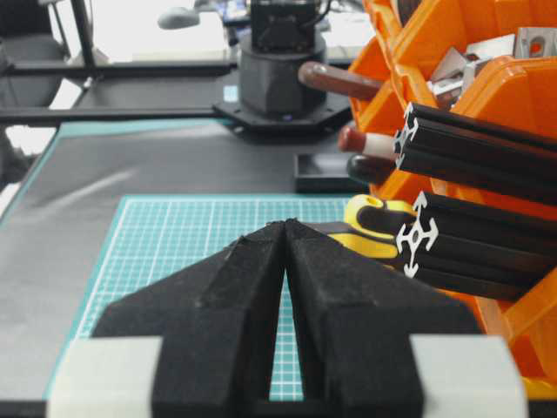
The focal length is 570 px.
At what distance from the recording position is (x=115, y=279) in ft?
1.65

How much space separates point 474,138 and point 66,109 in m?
0.65

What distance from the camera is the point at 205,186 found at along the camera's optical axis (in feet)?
1.99

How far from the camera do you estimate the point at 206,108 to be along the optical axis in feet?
2.40

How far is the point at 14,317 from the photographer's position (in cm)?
47.0

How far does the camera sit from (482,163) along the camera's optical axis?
0.20 m

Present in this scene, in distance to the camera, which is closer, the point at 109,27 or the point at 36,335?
the point at 36,335

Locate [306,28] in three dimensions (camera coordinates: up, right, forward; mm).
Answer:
(209, 35, 626)

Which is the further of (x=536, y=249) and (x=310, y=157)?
(x=310, y=157)

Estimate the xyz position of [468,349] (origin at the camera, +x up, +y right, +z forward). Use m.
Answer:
(-0.018, 0.026, 0.077)

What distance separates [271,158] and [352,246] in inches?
14.23

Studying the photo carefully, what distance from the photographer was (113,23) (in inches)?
38.82

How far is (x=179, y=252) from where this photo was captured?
0.53 m

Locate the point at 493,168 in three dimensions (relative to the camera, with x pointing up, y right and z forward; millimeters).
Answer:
(17, 76, 197)

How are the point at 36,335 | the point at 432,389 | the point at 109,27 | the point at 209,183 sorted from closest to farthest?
1. the point at 432,389
2. the point at 36,335
3. the point at 209,183
4. the point at 109,27

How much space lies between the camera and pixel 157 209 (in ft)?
1.90

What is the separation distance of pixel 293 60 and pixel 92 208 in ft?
0.89

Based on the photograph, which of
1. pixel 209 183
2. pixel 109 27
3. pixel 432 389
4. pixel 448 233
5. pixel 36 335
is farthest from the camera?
pixel 109 27

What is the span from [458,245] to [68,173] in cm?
53.9

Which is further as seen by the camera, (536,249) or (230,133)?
(230,133)

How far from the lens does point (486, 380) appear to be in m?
0.07

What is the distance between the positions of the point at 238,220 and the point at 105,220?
133 millimetres

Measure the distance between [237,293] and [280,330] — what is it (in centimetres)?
37.2
